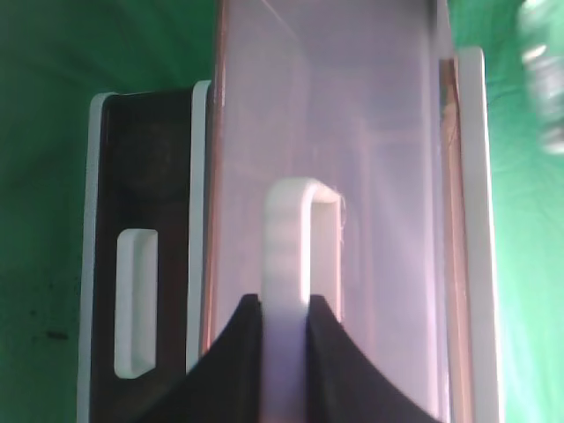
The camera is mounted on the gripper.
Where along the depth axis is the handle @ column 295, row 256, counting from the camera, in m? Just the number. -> 0.103
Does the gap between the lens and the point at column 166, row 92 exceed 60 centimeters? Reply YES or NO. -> NO
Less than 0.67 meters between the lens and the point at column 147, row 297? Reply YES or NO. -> YES
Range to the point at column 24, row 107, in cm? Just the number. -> 29.3
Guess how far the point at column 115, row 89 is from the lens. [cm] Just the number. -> 40.4
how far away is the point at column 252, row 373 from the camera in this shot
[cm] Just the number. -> 8.3
